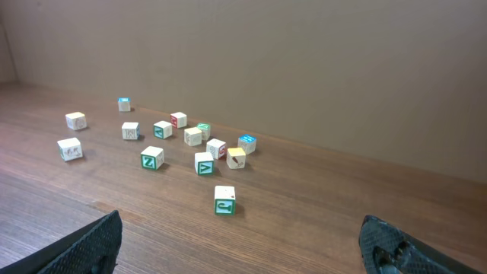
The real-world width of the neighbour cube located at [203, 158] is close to 34 millimetres.
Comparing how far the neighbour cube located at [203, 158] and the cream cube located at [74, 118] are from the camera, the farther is the cream cube.
